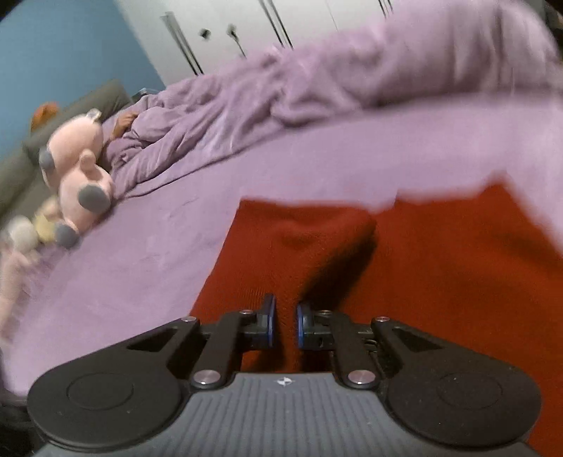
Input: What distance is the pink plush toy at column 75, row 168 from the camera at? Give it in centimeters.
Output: 63.5 centimeters
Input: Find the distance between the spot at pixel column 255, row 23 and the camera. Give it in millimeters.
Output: 1464 millimeters
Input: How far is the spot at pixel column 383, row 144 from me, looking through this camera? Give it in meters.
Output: 0.345 meters
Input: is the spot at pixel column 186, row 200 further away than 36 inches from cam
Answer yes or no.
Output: no
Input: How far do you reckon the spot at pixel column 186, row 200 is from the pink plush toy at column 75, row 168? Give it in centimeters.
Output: 54.9 centimeters
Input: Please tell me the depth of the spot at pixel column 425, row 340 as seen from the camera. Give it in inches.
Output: 2.8 inches
